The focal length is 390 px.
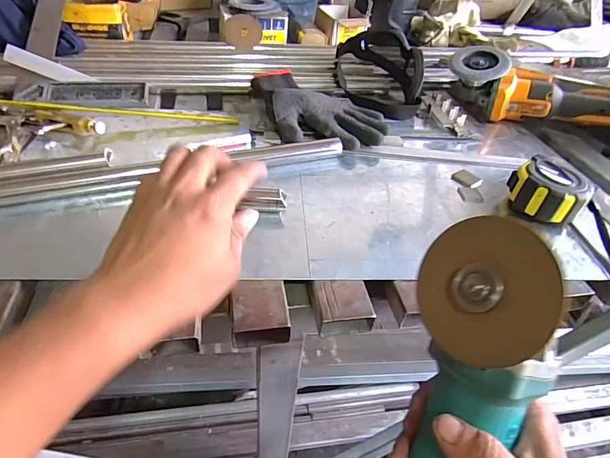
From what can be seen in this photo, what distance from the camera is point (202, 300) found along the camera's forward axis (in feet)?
0.908

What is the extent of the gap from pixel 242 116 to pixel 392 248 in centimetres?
33.1

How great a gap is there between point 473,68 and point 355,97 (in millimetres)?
190

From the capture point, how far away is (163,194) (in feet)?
0.925

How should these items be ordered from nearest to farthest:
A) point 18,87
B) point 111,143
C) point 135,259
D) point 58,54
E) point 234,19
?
point 135,259
point 111,143
point 18,87
point 58,54
point 234,19

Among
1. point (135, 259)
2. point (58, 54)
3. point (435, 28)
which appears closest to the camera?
point (135, 259)

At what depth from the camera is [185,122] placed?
56.9 centimetres

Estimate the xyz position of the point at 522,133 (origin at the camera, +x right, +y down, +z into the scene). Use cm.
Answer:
(35.7, -15.7, 63.3)

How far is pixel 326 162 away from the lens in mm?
524

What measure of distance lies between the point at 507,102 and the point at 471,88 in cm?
6.0

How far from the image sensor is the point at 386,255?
396mm

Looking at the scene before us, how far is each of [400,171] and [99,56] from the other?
1.811 feet

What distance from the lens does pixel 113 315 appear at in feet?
0.771

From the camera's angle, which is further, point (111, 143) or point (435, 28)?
point (435, 28)

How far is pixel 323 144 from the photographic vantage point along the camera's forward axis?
516 millimetres

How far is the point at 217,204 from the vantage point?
0.280 metres

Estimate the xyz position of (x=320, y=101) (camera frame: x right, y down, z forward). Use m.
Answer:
(0.024, -0.193, 0.586)

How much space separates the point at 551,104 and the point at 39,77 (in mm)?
785

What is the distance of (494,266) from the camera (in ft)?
0.749

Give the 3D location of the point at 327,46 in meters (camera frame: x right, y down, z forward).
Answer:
(0.046, -0.378, 0.801)

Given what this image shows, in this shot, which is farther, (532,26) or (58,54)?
(532,26)

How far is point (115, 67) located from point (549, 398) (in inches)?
49.85

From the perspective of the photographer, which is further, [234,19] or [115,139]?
[234,19]
